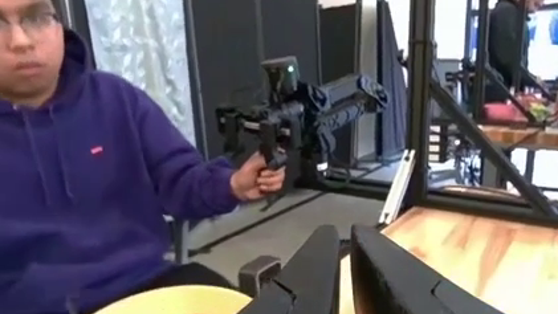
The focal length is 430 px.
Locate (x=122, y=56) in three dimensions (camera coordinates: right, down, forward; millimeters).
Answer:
(-863, -558, 2510)

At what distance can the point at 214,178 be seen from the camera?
72.7 cm

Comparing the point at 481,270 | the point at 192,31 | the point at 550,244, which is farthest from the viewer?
the point at 192,31

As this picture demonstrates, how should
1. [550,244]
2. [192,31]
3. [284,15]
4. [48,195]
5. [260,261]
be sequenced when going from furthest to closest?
[284,15], [192,31], [48,195], [550,244], [260,261]

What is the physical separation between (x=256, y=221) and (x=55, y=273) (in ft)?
9.002

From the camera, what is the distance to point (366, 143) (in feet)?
15.120

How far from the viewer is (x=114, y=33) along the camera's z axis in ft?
8.069

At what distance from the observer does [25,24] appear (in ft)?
1.979

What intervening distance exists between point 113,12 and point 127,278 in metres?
2.112

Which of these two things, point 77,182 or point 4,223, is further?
point 77,182

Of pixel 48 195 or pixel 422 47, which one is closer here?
pixel 48 195

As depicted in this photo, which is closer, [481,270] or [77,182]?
[481,270]

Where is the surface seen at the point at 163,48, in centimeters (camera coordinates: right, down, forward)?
(-70.4, -66.8, 276.9)

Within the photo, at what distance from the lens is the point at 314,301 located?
67mm

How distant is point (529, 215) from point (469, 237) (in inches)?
5.09

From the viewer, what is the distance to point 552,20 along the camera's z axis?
3.511 meters

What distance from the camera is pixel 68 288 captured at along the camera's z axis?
642 millimetres

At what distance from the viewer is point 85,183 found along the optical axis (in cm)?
68.9

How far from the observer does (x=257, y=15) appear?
3.490m

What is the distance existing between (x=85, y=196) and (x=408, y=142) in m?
0.549

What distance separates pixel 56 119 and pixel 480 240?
25.98 inches

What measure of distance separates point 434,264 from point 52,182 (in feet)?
1.829

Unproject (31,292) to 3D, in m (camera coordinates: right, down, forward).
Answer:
(-0.344, 0.189, 0.622)
